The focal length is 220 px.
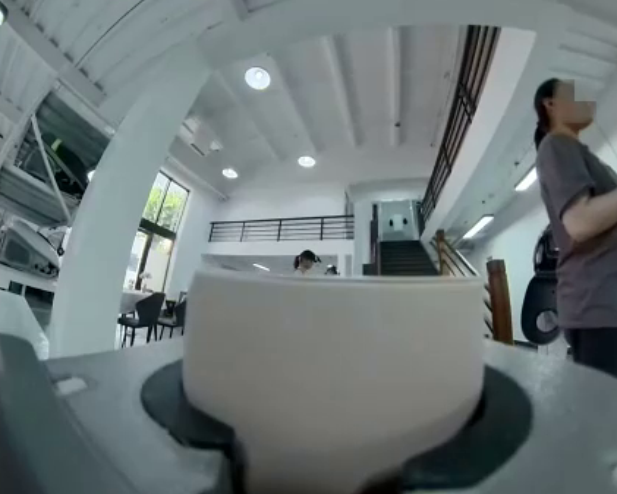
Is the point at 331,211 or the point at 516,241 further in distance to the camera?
the point at 331,211

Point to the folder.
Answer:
(333, 352)

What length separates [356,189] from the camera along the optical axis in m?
7.768

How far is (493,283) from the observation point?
185.4cm

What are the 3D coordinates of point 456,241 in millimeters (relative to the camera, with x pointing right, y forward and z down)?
(3446, 4521, -55)

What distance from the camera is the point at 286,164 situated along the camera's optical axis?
329.22 inches

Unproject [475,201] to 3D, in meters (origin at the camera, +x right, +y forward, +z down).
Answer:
(2.924, 3.184, -0.728)

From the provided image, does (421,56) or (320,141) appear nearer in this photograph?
(421,56)

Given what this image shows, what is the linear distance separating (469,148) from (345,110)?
4837 millimetres

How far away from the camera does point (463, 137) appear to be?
2495mm

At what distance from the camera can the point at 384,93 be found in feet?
17.034

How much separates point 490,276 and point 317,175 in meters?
6.900

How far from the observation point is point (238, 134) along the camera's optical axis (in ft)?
22.877

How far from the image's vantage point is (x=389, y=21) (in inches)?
33.16

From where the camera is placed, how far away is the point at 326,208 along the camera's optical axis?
7.498 metres

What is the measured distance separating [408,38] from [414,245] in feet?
17.303

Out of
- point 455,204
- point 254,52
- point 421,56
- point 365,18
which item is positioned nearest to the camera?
point 365,18

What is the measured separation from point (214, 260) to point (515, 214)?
9.464 meters
